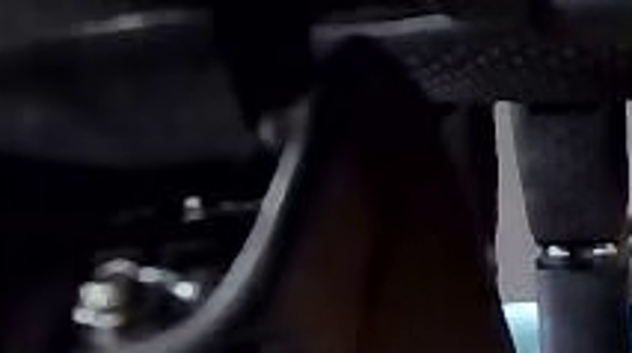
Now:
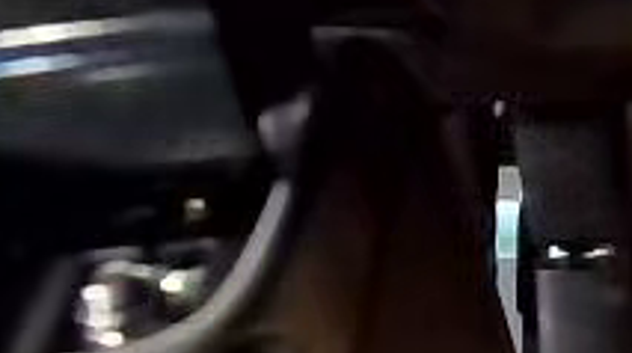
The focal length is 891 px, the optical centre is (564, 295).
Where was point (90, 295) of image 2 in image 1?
on the gripper
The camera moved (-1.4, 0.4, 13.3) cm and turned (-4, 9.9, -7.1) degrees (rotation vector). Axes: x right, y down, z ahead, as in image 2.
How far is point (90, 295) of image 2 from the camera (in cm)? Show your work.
Same point in image 1: it moves with the camera, so can't triangulate
Depth ≈ 5.1 cm
